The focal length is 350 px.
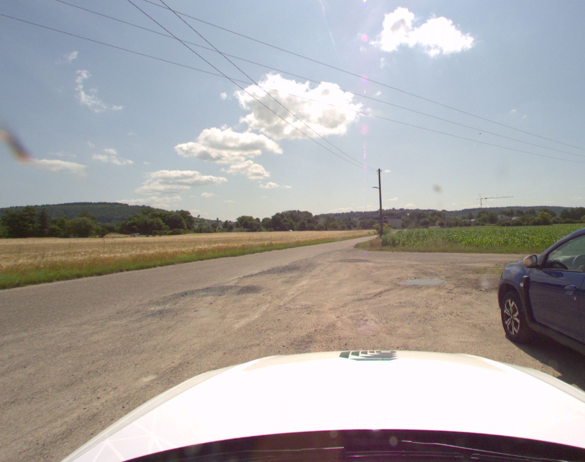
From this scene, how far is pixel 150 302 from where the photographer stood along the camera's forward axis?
8381mm

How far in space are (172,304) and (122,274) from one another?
239 inches

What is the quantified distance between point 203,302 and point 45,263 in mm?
8436

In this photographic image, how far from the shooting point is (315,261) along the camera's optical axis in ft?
52.7

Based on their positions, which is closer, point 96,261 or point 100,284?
point 100,284

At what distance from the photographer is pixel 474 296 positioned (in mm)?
6907

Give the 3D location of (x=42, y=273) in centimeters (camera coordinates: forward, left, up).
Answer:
(1220, 721, -122)

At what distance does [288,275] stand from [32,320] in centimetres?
625

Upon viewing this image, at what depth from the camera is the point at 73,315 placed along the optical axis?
7.28 metres

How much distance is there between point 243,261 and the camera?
17.1m

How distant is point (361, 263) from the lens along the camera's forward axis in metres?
14.6

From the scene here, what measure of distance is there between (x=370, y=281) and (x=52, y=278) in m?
9.26

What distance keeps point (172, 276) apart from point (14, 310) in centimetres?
469

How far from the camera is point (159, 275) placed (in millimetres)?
12856

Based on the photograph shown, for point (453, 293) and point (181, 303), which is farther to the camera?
point (181, 303)

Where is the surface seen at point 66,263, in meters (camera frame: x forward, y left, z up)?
(14.19, 7.67, -1.09)

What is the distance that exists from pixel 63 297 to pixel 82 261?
605cm

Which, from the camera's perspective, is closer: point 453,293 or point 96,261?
point 453,293

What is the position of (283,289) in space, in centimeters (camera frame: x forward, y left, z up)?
(924, 15, -147)

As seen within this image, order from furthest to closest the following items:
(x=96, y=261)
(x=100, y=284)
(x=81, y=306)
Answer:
(x=96, y=261), (x=100, y=284), (x=81, y=306)

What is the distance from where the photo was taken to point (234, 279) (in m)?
11.1

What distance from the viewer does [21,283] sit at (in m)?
11.1

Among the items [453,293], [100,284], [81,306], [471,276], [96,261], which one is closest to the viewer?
[453,293]
